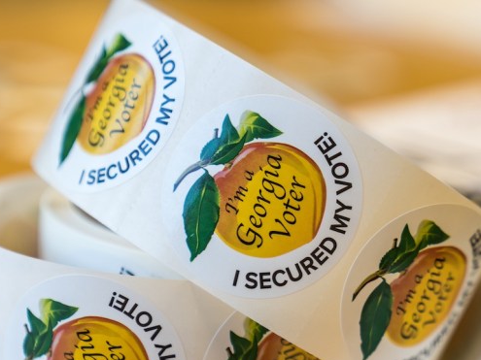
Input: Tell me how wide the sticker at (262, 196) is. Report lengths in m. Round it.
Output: 0.05 m
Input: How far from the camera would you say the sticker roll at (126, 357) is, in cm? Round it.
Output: 37 cm
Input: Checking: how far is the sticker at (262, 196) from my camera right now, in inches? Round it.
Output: 14 in
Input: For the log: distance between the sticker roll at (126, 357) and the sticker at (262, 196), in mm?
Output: 52 mm
